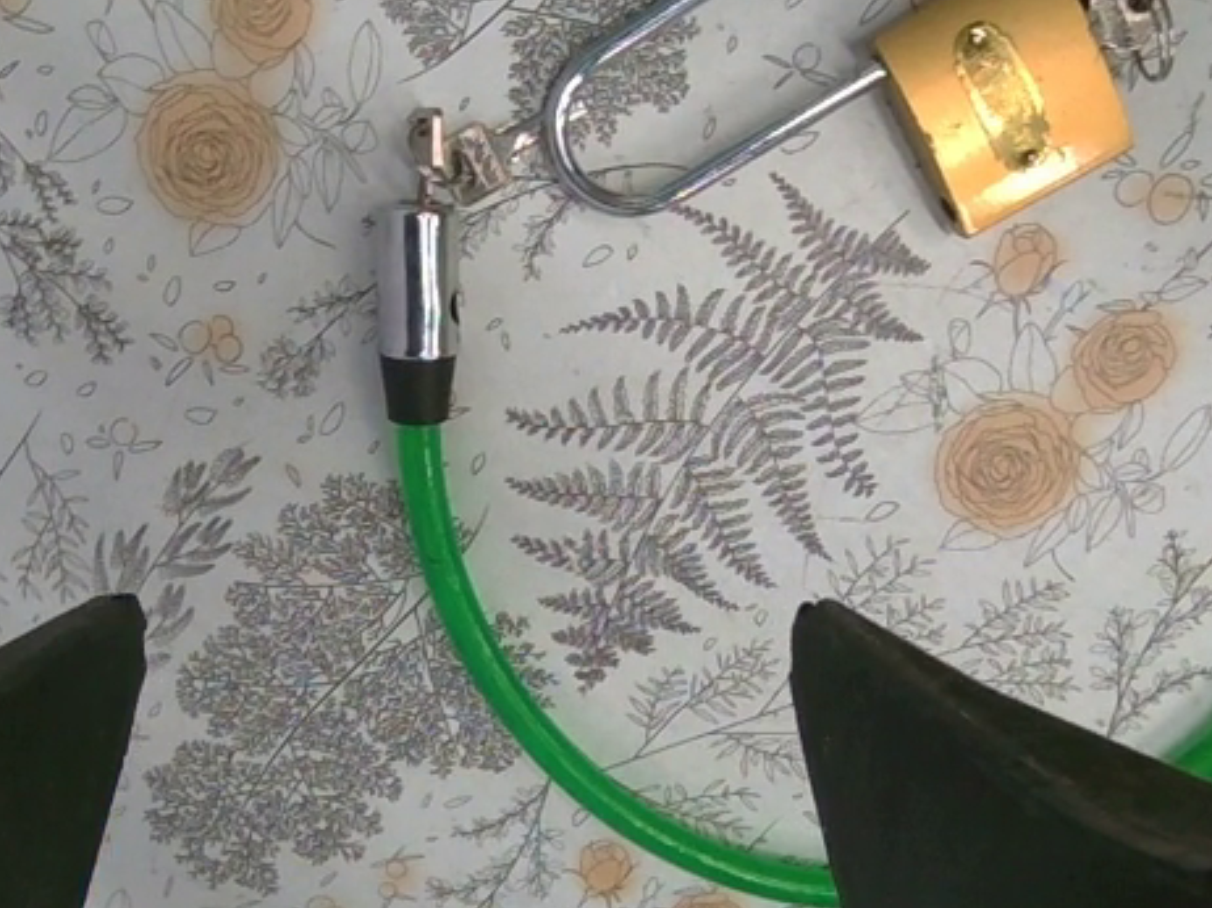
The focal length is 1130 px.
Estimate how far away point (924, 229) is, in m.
0.299
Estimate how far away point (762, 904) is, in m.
0.362
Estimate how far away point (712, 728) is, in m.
0.345
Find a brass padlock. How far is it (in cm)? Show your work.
Position in the image: (990, 56)
Edge pixels: (907, 135), (1095, 41)
Size in pixels = √((1095 − 907)² + (135 − 41)²) = 210 px
Real size ≈ 4.8 cm
Depth = focal length × real size / size in pixels = 1130 × 4.8 / 210 = 25.8 cm
